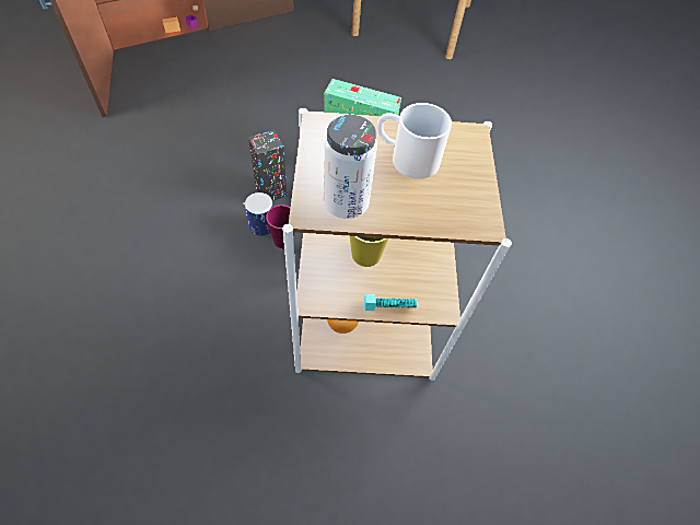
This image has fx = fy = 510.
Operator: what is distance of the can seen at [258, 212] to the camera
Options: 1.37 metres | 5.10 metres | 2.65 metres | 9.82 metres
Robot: 1.37 metres
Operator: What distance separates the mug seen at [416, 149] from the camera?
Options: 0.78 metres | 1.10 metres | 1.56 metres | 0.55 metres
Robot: 0.78 metres
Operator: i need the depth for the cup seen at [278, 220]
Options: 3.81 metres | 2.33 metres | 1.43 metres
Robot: 1.43 metres
